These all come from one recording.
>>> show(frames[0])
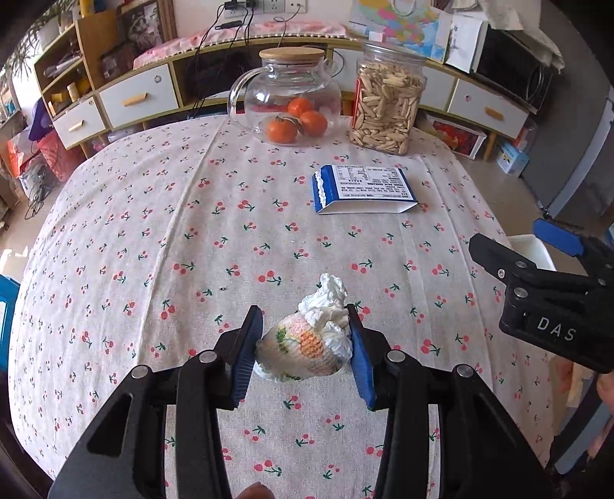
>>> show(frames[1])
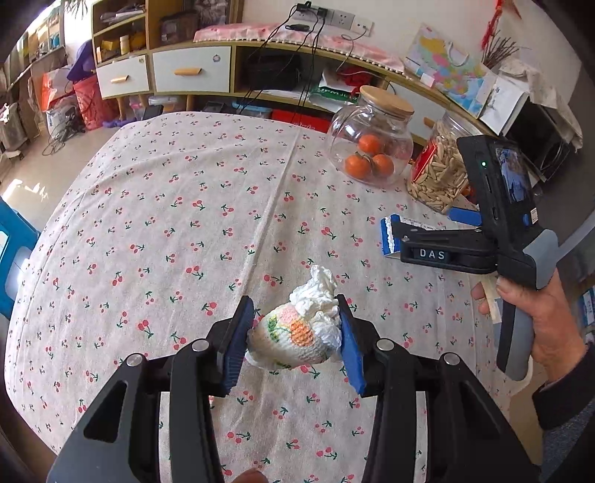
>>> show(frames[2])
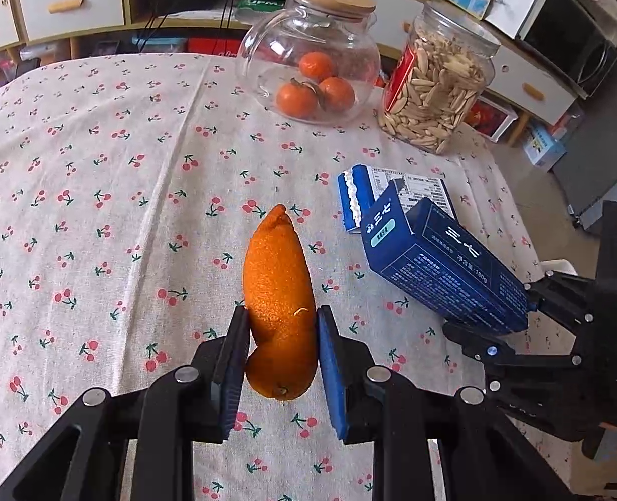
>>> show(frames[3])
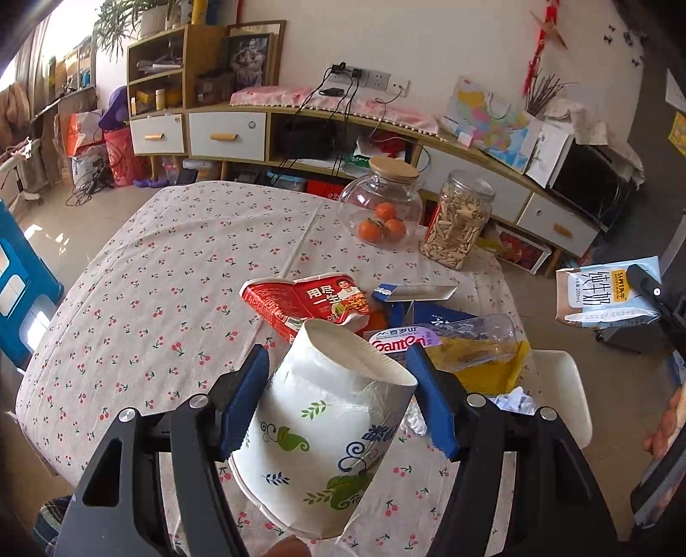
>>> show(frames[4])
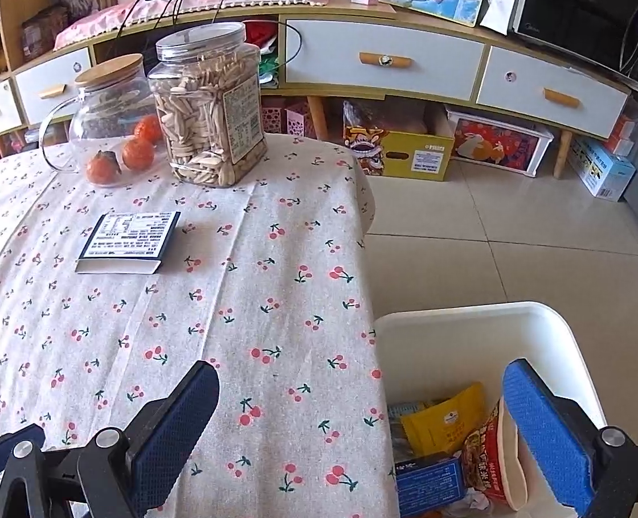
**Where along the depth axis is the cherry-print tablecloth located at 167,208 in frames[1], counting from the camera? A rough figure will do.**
around 24 cm

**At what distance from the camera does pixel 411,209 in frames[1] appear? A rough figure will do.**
around 31 cm

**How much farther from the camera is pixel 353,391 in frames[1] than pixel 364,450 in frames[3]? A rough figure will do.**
10 cm

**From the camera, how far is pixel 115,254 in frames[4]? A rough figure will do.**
around 26 cm

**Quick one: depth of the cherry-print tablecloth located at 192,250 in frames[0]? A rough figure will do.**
around 20 cm

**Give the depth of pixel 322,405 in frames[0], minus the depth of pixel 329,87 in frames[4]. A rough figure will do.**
-65 cm

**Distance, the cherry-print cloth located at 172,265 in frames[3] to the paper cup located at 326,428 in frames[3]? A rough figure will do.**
around 36 cm

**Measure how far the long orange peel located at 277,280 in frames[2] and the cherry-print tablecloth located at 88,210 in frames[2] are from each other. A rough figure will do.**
around 17 cm

